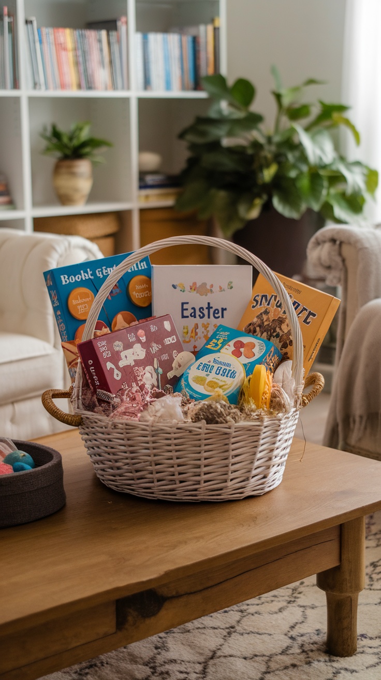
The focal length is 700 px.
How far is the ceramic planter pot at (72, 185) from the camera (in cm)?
293.6
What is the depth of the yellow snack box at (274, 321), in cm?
112.0
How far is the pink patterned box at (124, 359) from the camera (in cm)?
104.3
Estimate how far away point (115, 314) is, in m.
1.138
